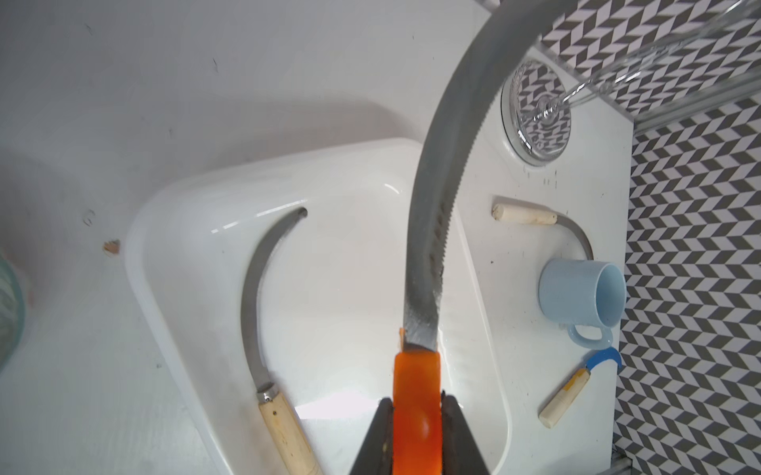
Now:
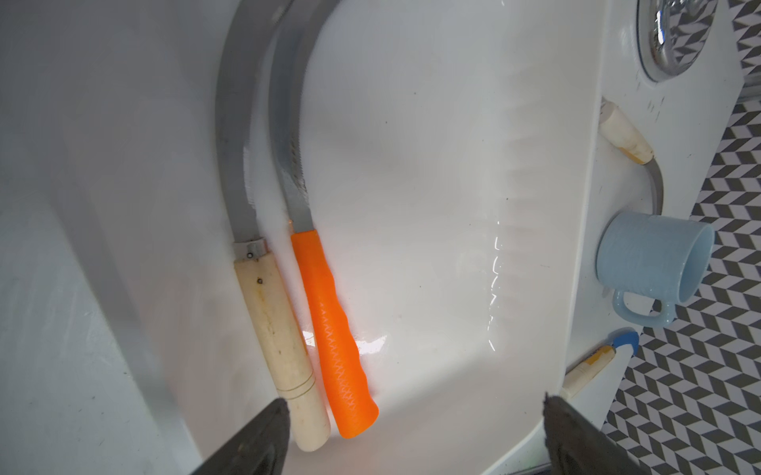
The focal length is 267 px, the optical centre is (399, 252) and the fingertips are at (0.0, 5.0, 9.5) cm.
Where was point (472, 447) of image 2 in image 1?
out of view
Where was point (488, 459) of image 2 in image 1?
out of view
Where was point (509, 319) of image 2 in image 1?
[466, 378]
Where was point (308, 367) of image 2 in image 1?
[312, 460]
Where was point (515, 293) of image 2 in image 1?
[464, 360]
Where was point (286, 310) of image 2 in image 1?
[292, 426]
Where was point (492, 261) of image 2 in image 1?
[439, 337]
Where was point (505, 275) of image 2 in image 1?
[452, 346]
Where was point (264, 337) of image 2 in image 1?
[281, 447]
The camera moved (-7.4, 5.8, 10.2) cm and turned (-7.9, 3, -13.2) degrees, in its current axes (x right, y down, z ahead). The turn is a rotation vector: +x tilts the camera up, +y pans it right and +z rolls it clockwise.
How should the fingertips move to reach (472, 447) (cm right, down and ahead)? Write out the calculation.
Match in image 1: out of view, so can't triangulate
Estimated depth ≈ 22.4 cm
Right of the camera ≈ 6.0 cm
Down from the camera ≈ 15.4 cm
From the fingertips = (right, down, depth) - fingertips = (6.0, 15.4, 22.4) - (0.0, 5.0, 9.5) = (6.0, 10.4, 12.9) cm
Between the fingers? no
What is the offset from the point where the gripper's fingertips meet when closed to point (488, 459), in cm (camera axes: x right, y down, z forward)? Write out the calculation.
Match in image 1: out of view, so can't triangulate
Estimated depth ≈ 21.6 cm
Right of the camera ≈ 7.1 cm
Down from the camera ≈ 15.7 cm
From the fingertips = (right, down, depth) - fingertips = (7.1, 15.7, 21.6) - (0.0, 5.0, 9.5) = (7.1, 10.7, 12.1) cm
Between the fingers? no
